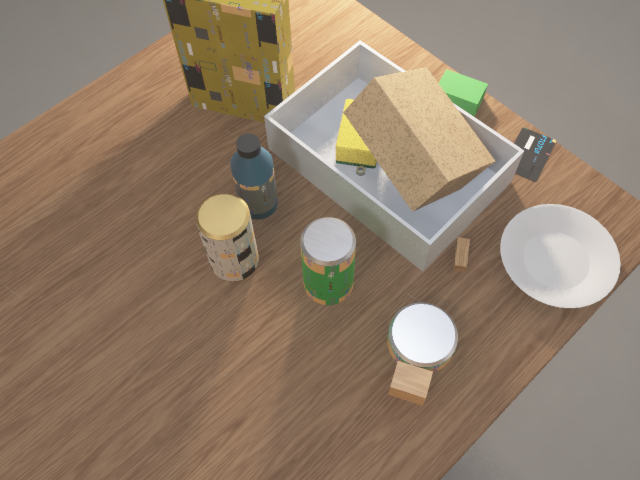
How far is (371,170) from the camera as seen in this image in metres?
0.986

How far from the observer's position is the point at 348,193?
91.4cm

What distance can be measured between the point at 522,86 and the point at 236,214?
135.5 cm

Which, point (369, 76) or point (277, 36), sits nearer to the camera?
point (277, 36)

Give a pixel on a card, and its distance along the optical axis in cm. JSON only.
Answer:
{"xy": [533, 153], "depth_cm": 99.9}

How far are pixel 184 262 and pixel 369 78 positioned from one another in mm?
409

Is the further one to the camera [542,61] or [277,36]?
[542,61]

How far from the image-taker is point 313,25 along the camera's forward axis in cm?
113.6

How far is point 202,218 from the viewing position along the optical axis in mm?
812

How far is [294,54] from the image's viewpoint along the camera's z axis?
3.625 feet

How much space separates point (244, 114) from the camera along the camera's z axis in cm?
103.2

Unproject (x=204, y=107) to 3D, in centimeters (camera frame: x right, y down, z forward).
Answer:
(-17.9, -20.6, 104.7)

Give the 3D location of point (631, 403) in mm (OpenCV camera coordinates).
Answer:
(680, 357, 1471)

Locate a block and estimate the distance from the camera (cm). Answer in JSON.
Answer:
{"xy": [410, 383], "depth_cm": 80.1}

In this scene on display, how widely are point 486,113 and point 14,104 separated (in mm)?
1436

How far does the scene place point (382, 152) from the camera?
2.900ft

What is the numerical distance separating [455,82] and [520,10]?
120.5cm

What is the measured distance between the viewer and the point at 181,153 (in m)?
1.010

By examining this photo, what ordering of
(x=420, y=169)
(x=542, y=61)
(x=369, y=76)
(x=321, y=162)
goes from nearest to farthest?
(x=420, y=169), (x=321, y=162), (x=369, y=76), (x=542, y=61)
